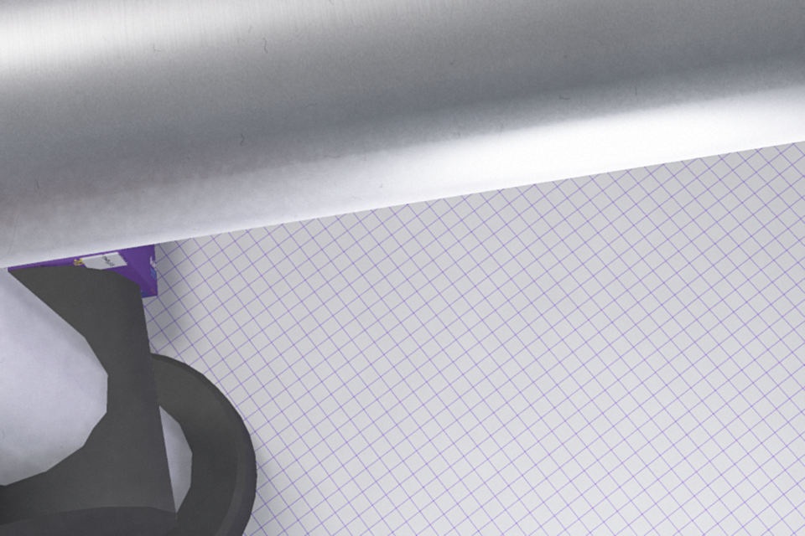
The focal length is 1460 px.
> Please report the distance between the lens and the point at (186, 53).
37.5 cm
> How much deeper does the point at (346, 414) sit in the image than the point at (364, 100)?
43.4 cm
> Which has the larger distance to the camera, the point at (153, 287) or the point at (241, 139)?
The point at (153, 287)
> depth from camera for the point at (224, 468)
77.6 cm
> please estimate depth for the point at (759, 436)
78.2 cm
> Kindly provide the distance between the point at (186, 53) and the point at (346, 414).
46.0 cm
